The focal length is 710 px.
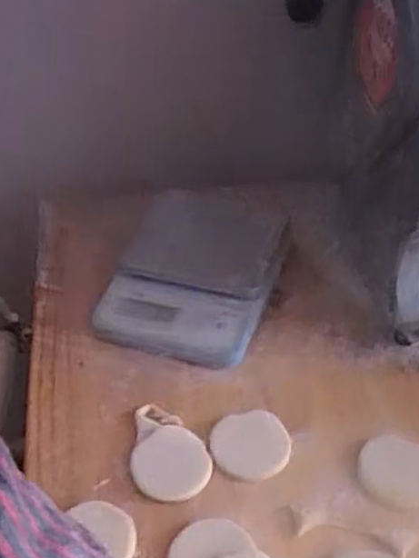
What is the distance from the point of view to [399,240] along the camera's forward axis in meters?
0.647

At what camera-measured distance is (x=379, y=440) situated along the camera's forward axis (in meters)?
0.626

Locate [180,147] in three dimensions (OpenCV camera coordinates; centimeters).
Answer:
(-4.4, -19.9, 109.4)

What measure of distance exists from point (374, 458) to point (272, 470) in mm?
90

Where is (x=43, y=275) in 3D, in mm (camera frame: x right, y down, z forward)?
(-182, -3, 780)

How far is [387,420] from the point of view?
25.68 inches

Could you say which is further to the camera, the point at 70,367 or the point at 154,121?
the point at 154,121

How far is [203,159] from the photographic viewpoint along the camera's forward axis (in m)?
1.083

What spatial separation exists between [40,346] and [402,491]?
371mm

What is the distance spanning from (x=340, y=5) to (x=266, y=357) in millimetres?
351

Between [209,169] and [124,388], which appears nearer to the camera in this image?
[124,388]

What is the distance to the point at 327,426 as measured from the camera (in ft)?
2.112

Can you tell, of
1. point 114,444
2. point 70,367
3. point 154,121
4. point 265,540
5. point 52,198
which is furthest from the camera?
point 154,121

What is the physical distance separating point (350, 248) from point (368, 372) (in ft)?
0.513

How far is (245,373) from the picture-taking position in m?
0.689

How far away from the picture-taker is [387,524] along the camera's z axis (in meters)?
0.558

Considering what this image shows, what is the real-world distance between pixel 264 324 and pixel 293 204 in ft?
0.771

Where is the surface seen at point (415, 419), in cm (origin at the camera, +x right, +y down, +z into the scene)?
(19.1, 13.0, 65.1)

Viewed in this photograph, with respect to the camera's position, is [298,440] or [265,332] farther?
[265,332]

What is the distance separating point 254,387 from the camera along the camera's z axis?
0.674 meters

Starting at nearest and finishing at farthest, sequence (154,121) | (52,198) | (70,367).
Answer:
(70,367)
(52,198)
(154,121)

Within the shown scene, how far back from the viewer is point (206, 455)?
0.601 meters
